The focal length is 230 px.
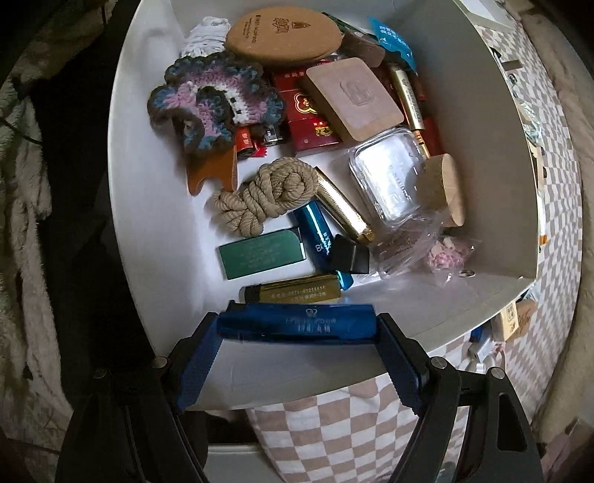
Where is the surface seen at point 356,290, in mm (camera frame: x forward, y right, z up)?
(198, 51, -30)

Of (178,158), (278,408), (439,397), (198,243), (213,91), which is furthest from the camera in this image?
(278,408)

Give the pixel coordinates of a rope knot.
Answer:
[267, 197]

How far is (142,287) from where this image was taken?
0.079m

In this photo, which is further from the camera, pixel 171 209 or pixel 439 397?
pixel 171 209

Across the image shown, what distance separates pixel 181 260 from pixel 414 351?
13.6 cm

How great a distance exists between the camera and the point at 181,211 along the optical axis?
0.147 meters

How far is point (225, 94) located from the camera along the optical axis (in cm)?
13.1

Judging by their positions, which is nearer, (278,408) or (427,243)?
(427,243)

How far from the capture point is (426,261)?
0.180 m

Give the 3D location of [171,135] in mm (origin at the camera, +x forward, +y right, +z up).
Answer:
(130, -93, 87)

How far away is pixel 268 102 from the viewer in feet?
0.446

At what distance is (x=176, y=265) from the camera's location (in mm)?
122

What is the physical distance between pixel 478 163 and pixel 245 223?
0.693ft

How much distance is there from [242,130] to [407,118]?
0.497ft

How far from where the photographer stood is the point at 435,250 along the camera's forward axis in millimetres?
178

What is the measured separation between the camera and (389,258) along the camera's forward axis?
6.49 inches

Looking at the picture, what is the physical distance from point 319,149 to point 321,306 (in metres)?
0.125

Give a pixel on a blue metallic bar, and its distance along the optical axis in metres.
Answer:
[297,324], 0.105 metres
